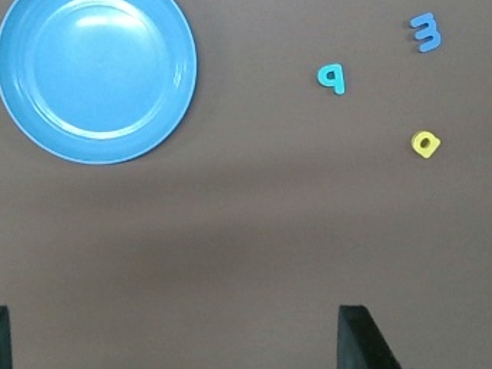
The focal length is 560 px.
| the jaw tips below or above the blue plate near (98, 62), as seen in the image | below |
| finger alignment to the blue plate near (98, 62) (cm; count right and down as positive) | (-10.4, -7.3) |
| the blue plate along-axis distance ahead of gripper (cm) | 40.2 |
